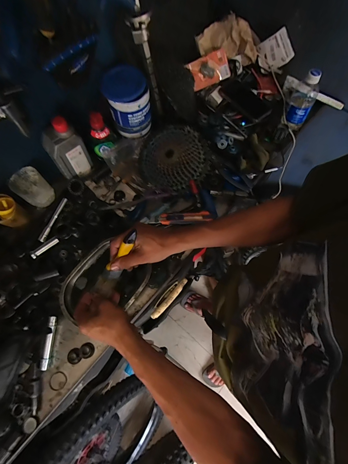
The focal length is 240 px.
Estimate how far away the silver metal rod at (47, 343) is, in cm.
51.9
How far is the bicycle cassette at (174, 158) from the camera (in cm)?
63.6
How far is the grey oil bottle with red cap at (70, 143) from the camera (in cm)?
59.3
